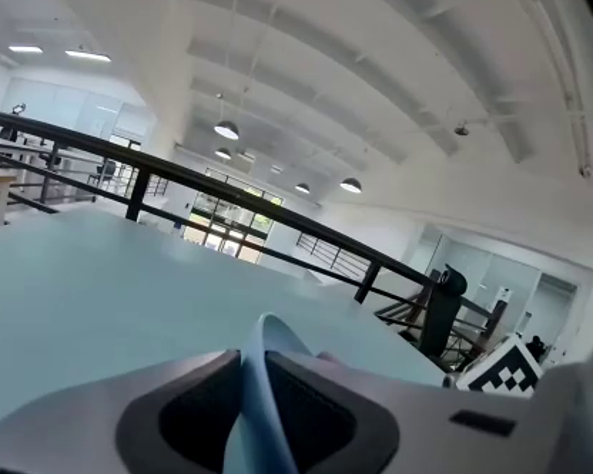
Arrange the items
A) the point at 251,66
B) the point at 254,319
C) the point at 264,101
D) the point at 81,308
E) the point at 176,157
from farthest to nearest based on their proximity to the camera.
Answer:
the point at 176,157 → the point at 264,101 → the point at 251,66 → the point at 254,319 → the point at 81,308

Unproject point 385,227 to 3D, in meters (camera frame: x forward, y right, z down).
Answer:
(5.779, 2.388, -0.277)

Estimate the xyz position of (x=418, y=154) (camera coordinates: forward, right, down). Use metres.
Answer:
(5.118, 3.088, -2.052)

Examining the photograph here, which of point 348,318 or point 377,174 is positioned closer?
point 348,318

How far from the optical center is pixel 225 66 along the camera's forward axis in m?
3.575

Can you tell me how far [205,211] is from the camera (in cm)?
691.6

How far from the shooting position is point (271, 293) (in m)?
0.616

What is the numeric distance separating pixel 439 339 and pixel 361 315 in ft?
3.191

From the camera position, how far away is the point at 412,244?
5114 millimetres

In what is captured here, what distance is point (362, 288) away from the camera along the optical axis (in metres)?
1.340

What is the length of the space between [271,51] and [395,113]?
2.584 meters

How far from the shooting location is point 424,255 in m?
5.508

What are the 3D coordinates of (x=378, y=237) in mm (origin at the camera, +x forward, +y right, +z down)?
(5874, 2226, -12)

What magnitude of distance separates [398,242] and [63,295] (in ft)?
19.625

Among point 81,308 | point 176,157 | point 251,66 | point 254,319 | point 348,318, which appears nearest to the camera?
point 81,308

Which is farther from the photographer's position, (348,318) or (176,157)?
(176,157)

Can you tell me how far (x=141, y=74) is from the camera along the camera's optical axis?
2.391 metres

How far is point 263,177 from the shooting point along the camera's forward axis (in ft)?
22.865

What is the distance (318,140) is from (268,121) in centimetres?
139.6

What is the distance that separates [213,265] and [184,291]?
8.85 inches

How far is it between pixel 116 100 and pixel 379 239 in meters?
7.541

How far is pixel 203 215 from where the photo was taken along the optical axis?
22.521 feet

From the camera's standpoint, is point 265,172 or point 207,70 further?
point 265,172
